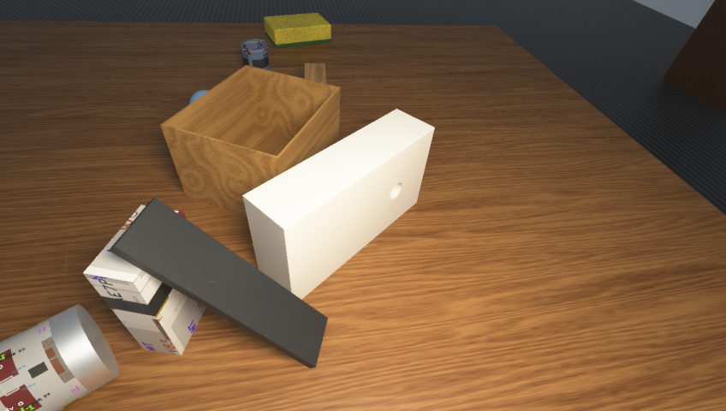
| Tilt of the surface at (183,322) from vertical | 0° |
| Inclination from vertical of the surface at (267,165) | 0° |
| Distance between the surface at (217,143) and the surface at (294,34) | 45.6 cm |
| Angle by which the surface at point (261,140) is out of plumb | 90° |
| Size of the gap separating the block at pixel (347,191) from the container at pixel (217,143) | 2.6 cm |
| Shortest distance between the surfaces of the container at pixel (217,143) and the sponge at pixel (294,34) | 28.0 cm |
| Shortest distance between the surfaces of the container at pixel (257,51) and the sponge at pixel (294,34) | 9.3 cm |
